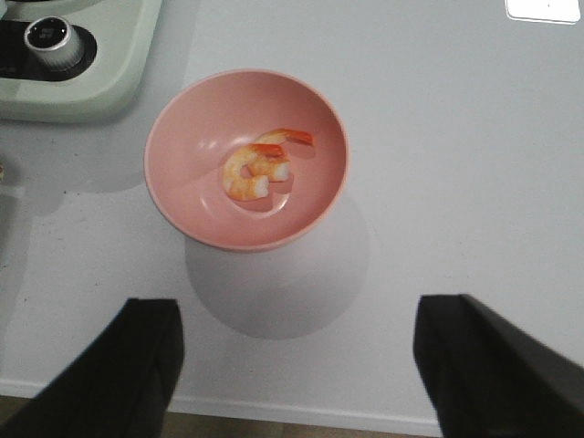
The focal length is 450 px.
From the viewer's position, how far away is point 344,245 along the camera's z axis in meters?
0.330

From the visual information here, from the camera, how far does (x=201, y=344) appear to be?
0.305 m

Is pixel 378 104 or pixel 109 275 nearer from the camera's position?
pixel 109 275

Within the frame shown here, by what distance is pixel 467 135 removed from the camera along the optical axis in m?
0.365

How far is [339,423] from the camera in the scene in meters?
0.285

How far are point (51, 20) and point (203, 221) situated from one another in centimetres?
17.1

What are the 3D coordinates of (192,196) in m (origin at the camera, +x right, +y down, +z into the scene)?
(-0.069, -0.009, 0.325)

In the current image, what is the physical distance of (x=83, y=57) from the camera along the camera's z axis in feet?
1.051

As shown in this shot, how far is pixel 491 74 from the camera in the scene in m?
0.388

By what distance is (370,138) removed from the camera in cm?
36.4

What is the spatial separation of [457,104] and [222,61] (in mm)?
204

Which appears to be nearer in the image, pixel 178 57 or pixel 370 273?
pixel 370 273

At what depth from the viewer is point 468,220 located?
33.7 cm

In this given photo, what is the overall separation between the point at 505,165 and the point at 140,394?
34.2cm

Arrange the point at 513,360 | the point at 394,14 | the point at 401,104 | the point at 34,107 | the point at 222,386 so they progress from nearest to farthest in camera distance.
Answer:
the point at 513,360 → the point at 222,386 → the point at 34,107 → the point at 401,104 → the point at 394,14

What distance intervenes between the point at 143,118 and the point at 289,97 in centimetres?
12.9

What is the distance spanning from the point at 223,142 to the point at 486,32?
25.9cm

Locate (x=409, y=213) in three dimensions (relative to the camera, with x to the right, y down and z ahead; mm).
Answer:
(90, 4, 339)

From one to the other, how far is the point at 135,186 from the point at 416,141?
22.5 cm

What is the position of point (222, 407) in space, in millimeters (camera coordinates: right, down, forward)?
(-43, 127, 289)

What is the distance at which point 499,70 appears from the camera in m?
0.389

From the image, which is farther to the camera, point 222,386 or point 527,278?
point 527,278

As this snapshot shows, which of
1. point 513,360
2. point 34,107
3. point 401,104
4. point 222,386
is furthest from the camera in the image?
point 401,104
